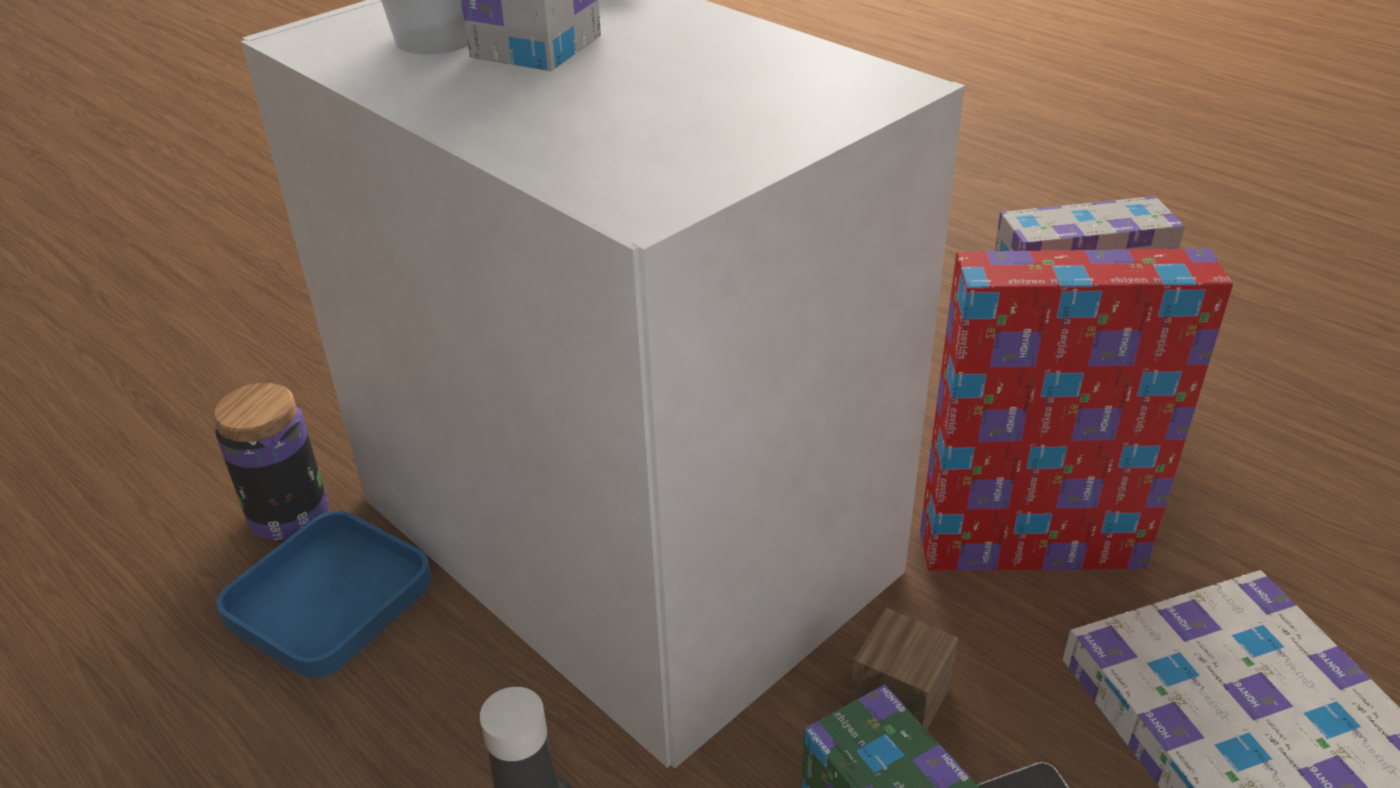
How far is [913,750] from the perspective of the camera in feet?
2.54

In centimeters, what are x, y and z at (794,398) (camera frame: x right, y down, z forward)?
(6.2, 0.3, 76.8)

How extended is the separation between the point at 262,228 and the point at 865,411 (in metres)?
1.00

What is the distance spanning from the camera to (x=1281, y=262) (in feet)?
4.63

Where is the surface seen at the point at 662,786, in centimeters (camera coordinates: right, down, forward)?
(-2.8, 29.0, 86.4)

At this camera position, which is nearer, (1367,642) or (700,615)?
(700,615)

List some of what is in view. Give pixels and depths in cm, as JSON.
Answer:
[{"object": "tray", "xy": [324, 593], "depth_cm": 101.9}, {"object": "box", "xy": [1066, 404], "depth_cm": 91.1}]

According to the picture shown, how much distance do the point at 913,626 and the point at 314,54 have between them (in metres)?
0.61

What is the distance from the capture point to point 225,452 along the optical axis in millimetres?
1013

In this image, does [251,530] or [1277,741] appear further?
[251,530]

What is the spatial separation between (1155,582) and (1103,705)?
157 mm

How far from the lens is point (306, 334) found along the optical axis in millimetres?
1338

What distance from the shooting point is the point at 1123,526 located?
0.99 metres

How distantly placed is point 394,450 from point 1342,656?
0.77m

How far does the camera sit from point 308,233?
914 mm

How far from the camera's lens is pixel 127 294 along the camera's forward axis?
1.41m

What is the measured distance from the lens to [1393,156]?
1.62 m

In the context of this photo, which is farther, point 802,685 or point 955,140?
point 802,685
